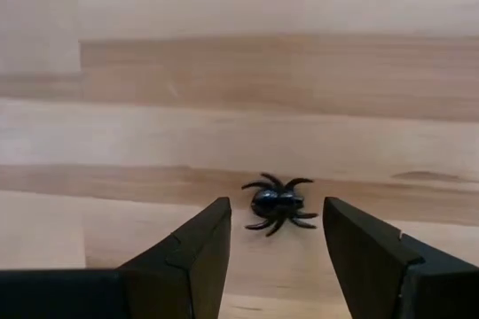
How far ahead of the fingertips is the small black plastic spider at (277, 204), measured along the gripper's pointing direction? 16 millimeters
